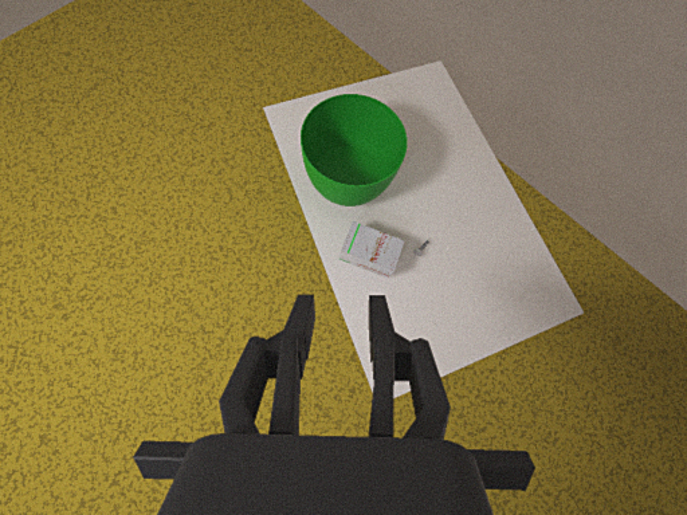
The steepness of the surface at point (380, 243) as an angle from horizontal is 0 degrees.
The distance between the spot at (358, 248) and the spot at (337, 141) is 0.173 m.
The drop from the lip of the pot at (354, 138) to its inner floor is 0.083 m.
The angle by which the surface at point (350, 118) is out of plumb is 7 degrees.
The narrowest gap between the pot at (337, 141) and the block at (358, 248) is 0.025 m.
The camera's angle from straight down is 16 degrees.
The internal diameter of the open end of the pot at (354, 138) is 0.122 m.
